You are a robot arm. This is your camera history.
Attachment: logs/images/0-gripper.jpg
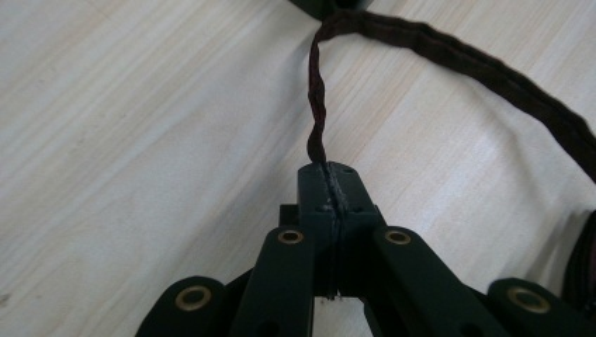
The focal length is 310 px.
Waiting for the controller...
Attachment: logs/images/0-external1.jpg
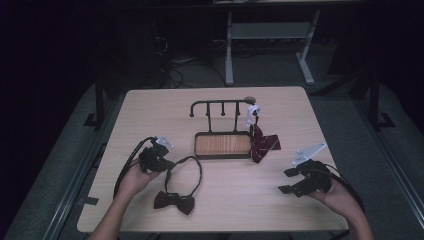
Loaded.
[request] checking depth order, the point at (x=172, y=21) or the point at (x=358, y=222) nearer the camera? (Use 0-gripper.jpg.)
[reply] the point at (x=358, y=222)
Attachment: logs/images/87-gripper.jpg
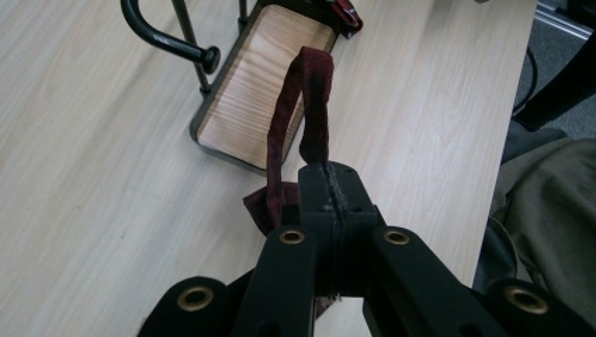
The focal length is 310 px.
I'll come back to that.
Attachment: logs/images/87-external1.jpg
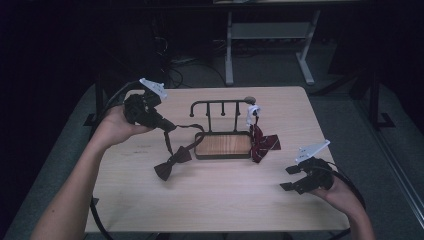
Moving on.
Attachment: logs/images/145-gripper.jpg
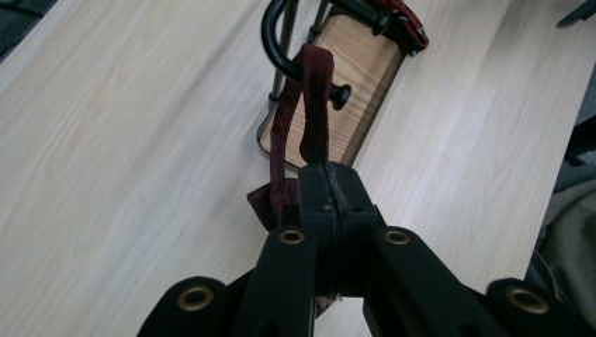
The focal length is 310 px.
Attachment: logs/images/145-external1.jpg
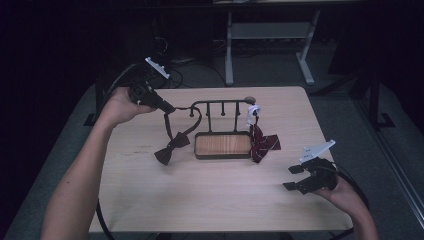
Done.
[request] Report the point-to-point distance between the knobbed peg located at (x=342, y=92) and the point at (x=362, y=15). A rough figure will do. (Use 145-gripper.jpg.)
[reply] about 54 mm
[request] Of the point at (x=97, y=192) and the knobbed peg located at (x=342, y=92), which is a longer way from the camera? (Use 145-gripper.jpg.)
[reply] the point at (x=97, y=192)
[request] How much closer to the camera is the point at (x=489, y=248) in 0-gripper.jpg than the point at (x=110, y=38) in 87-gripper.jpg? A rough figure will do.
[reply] 208 mm
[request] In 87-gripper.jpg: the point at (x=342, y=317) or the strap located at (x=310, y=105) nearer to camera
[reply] the strap located at (x=310, y=105)
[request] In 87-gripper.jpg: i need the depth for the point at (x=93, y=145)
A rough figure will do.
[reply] about 309 mm
